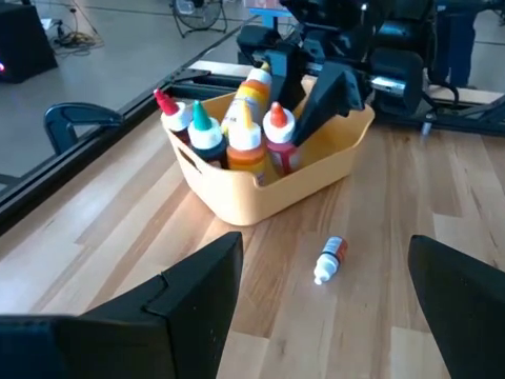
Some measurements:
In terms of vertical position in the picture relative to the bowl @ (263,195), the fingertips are further down.
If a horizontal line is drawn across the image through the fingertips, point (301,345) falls below it.
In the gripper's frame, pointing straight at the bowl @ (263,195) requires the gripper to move down.
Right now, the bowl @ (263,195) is 212 millimetres from the gripper tips.
